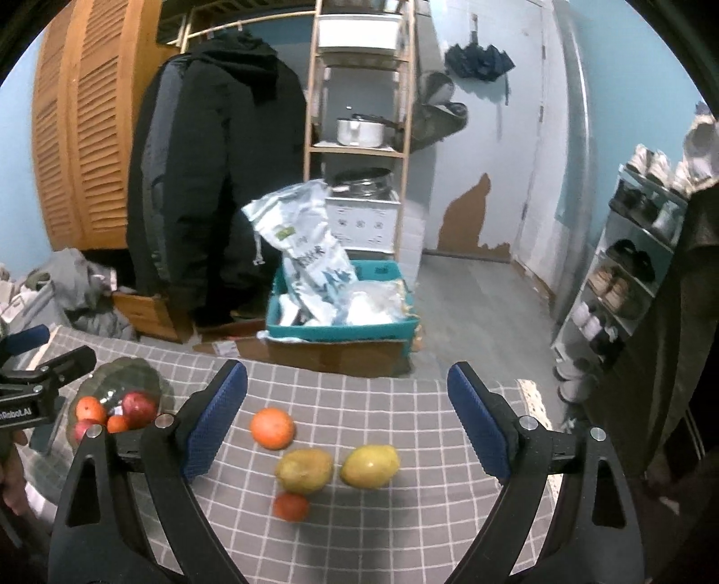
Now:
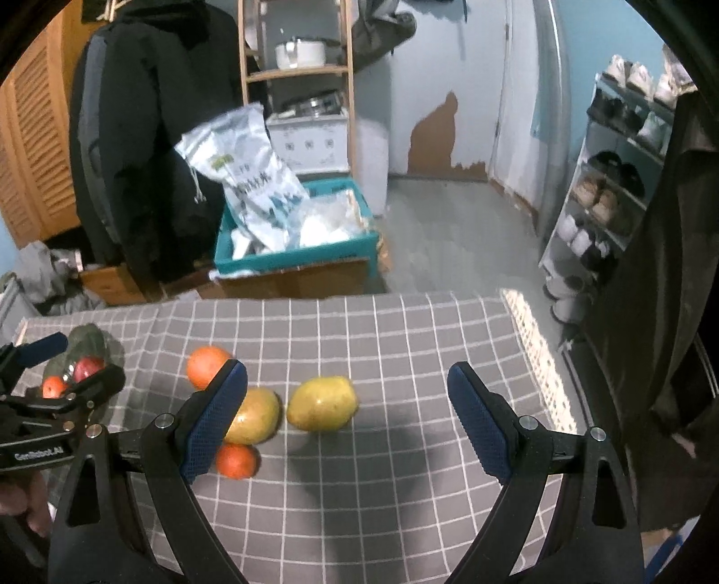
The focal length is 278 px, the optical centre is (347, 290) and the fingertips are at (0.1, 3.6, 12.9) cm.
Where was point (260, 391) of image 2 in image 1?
[313, 450]
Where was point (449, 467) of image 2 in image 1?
[465, 518]
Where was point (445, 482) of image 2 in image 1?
[461, 530]
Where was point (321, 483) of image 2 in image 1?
[362, 528]
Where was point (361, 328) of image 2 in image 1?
[403, 406]
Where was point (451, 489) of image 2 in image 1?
[466, 537]
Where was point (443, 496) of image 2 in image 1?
[459, 539]
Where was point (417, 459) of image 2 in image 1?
[440, 513]
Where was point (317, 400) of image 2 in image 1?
[370, 463]
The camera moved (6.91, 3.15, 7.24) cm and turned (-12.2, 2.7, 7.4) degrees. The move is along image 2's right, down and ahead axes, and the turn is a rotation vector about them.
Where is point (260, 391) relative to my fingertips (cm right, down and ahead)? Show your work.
Match in image 1: (313, 450)
Lens distortion: too large to triangulate
Depth ≈ 27.9 cm
Right of the camera ≈ -9.5 cm
Down from the camera ≈ 10.9 cm
Offset = (right, down, depth) - fingertips = (-9.5, 10.9, 27.9) - (0.1, 3.6, 12.9) = (-9.6, 7.3, 15.0) cm
Between the fingers? no
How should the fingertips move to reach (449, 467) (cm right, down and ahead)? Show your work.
Match in image 1: (465, 518)
Lens distortion: too large to triangulate
Depth ≈ 25.2 cm
Right of the camera ≈ 11.5 cm
Down from the camera ≈ 19.9 cm
Offset = (right, down, depth) - fingertips = (11.5, 19.9, 25.2) - (0.1, 3.6, 12.9) = (11.4, 16.3, 12.3) cm
Between the fingers? no
